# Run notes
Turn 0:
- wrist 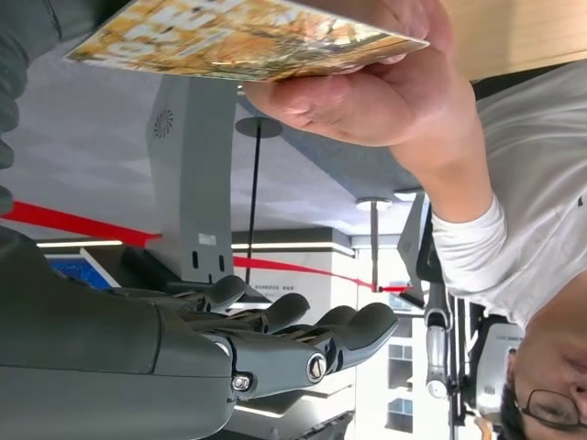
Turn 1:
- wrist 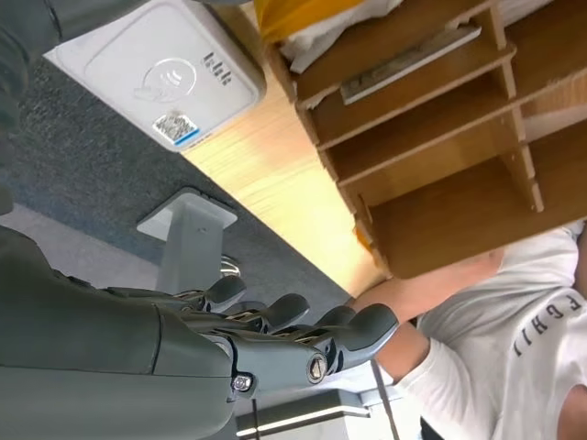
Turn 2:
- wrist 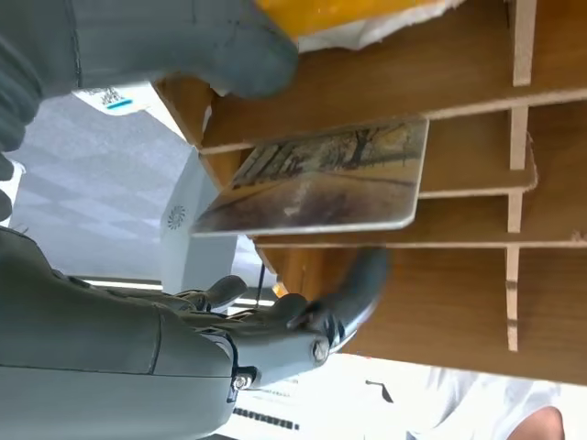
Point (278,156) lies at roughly 4.9 inches from the camera.
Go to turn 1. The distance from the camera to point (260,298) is 96.0 inches.
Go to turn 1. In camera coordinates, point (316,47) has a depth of 8.6 inches.
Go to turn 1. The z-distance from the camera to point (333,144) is 9.1 inches.
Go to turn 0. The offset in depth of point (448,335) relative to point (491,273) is 34.8 inches.
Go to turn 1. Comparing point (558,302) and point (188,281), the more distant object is point (188,281).
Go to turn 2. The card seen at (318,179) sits 4.1 inches from the camera.
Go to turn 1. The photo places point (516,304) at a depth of 30.3 inches.
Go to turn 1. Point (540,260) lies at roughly 31.0 inches from the camera.
